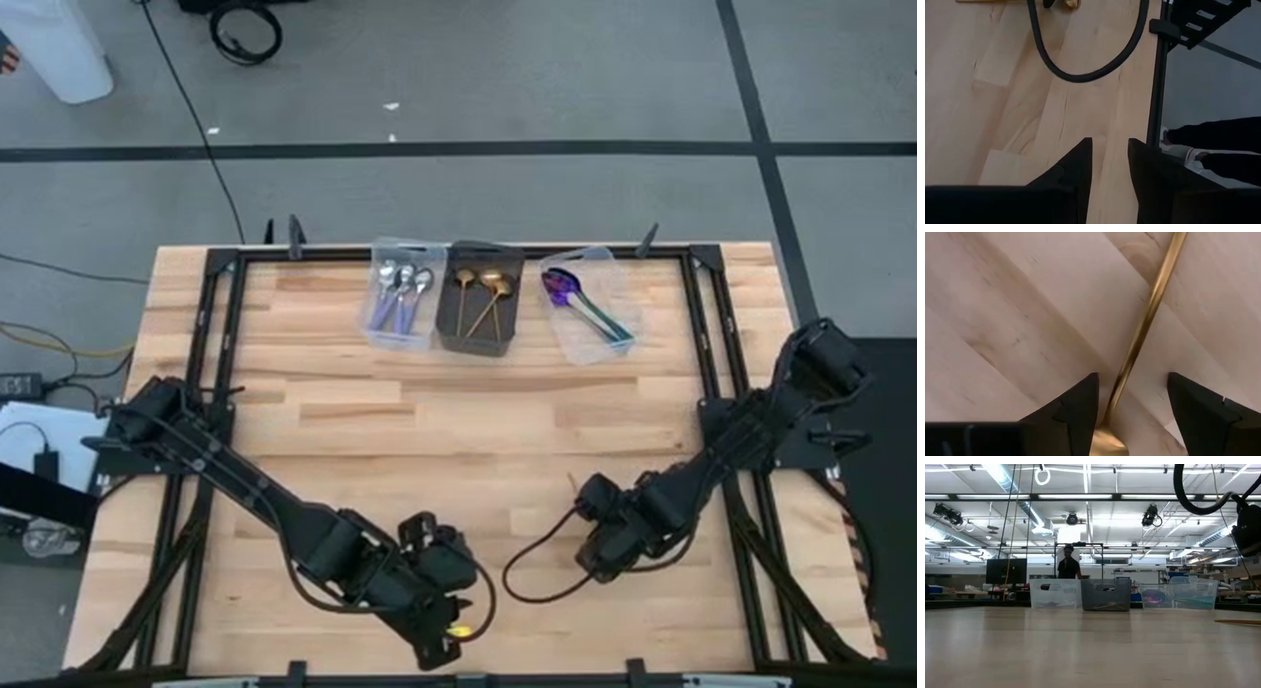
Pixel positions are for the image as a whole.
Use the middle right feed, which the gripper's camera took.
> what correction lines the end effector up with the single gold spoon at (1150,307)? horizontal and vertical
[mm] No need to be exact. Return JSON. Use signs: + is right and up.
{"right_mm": 5, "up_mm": 39}
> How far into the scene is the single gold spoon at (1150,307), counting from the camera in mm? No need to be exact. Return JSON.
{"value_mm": 95}
